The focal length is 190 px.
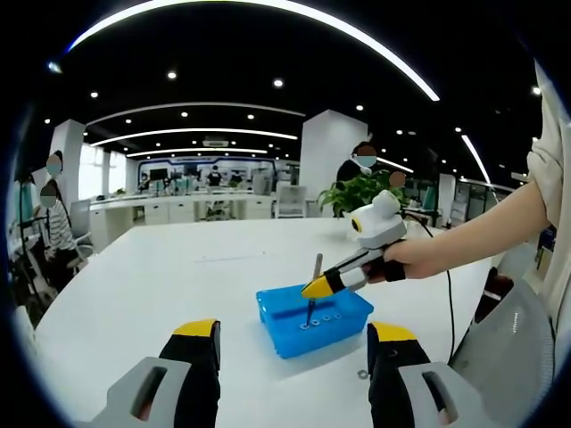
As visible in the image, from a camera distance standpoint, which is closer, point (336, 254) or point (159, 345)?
point (159, 345)

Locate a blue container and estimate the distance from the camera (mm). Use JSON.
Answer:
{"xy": [314, 331], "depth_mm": 227}

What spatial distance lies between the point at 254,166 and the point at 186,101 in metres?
2.75

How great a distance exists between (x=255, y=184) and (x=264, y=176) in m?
0.22

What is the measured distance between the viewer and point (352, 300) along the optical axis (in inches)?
12.55

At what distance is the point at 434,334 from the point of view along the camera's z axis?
0.802 feet

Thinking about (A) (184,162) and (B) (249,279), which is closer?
(B) (249,279)

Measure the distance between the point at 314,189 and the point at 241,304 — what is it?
10.884 ft

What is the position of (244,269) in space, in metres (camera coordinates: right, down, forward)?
(-0.141, 0.102, 0.498)

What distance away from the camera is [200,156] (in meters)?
4.64

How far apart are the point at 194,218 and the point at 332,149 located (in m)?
2.59

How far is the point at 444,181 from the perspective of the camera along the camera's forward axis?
4.47 m

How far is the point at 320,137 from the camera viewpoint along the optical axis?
325.1cm

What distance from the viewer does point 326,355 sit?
0.23 metres

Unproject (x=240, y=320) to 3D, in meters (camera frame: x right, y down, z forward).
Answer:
(-0.099, 0.156, 0.298)

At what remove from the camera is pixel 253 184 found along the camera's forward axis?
3533 millimetres

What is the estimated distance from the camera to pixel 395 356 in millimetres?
64

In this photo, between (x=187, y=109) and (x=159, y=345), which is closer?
(x=159, y=345)
